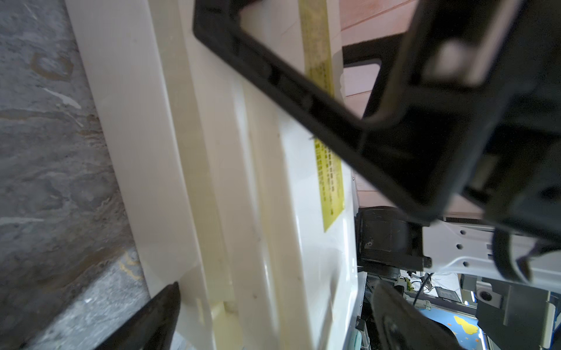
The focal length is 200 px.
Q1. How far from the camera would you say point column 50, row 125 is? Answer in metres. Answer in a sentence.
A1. That's 0.091 metres.

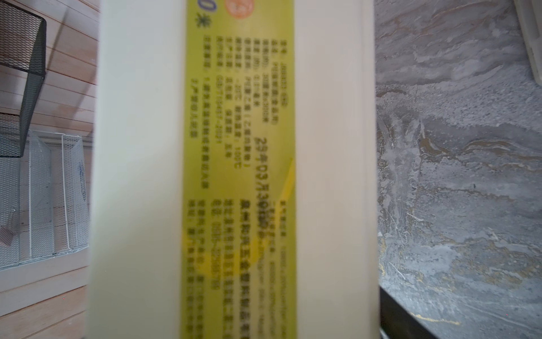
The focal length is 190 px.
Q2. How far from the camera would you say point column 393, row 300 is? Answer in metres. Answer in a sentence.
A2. That's 0.056 metres.

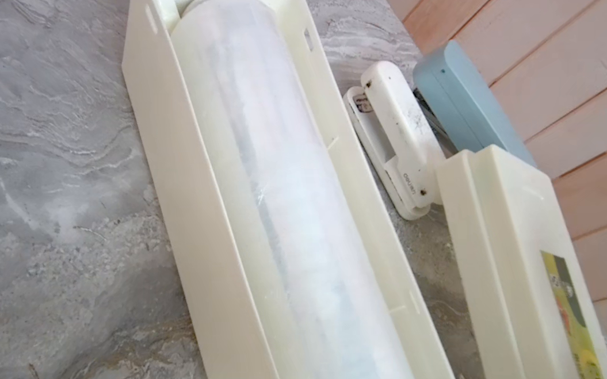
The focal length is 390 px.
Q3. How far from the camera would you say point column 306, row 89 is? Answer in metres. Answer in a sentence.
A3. That's 0.207 metres.

